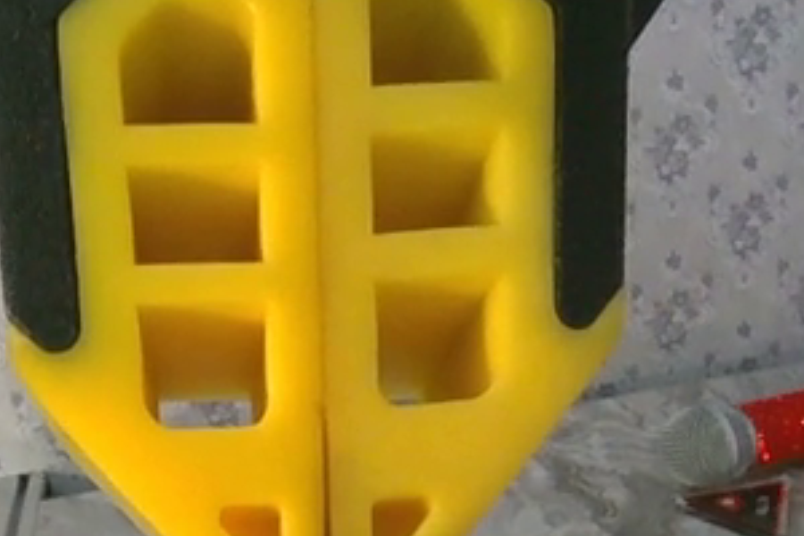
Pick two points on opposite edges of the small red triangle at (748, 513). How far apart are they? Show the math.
Actual size ≈ 5.0 cm
Edges: (690, 513), (786, 513)
Size in pixels = 786 - 690 = 96 px
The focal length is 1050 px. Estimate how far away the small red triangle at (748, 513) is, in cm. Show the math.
Depth = focal length · actual size / size in pixels = 1050 · 5.0 / 96 = 54.7 cm
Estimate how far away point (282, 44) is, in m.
0.082
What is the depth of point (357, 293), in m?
0.085
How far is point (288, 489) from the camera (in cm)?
8.7
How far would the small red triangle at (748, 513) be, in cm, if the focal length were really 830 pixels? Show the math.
Depth = focal length · actual size / size in pixels = 830 · 5.0 / 96 = 43.2 cm
